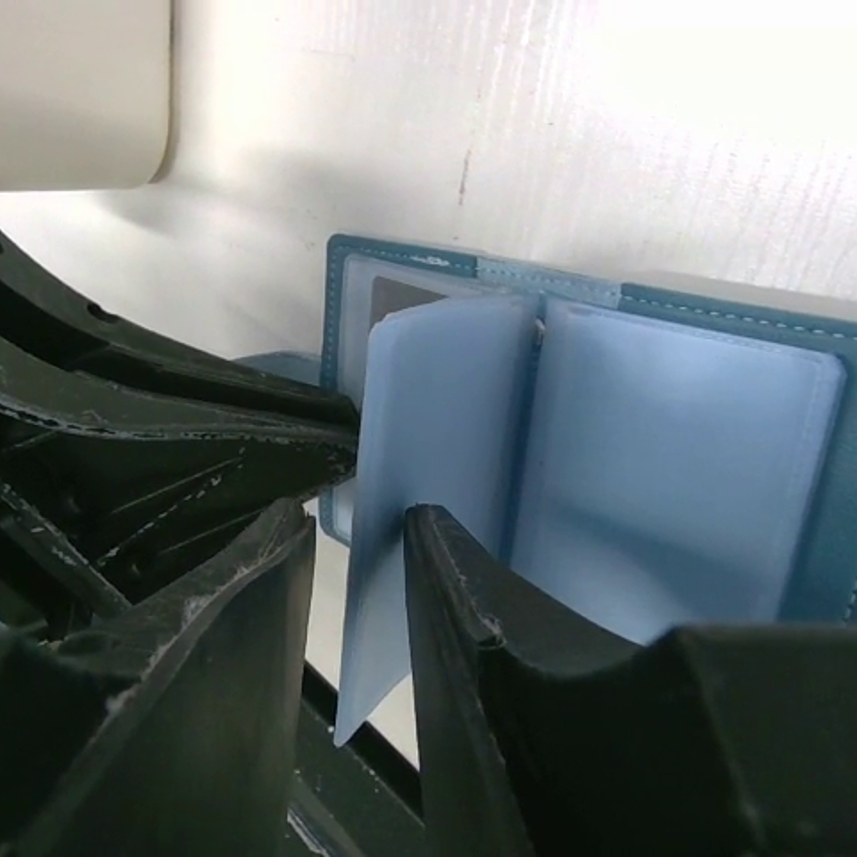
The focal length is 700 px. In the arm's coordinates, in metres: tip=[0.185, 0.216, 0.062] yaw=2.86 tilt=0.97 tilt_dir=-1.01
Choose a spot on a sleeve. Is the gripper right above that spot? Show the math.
Sleeve: at (429, 465)
Going straight down, the gripper lands at: (512, 460)
Offset right in the picture ≈ 0.013 m, ignoring height (the point only appears left of the landing spot because of the viewpoint)
Offset up in the picture ≈ 0.013 m
Picture right, in the arm's axes = (cos(yaw), sin(yaw)) = (cos(2.86), sin(2.86)) = (-0.961, 0.278)
Picture up, in the arm's axes = (-sin(yaw), cos(yaw)) = (-0.278, -0.961)
Move = offset right * picture right + offset up * picture up = 0.013 * (-0.961, 0.278) + 0.013 * (-0.278, -0.961) = (-0.016, -0.009) m
New position = tip + move = (0.185, 0.216) + (-0.016, -0.009) = (0.169, 0.207) m
Distance to move = sqrt((-0.016)^2 + (-0.009)^2) = 0.018 m
Lined up (within 0.02 m)? 0.018 < 0.02, so yes
